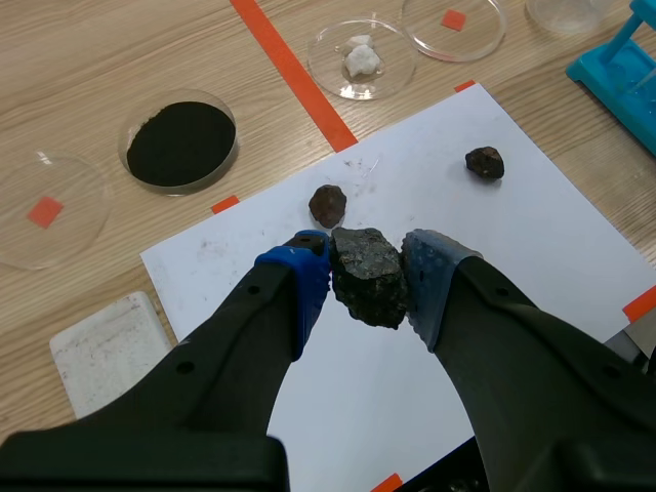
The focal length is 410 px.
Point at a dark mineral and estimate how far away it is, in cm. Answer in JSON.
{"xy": [369, 288], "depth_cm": 13.0}
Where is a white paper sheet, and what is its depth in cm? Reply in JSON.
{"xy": [513, 267], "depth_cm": 27.1}
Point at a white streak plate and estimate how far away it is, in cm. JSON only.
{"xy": [108, 354], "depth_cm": 23.6}
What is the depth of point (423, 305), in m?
0.13
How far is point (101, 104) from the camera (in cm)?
32.0
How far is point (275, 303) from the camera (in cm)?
10.1
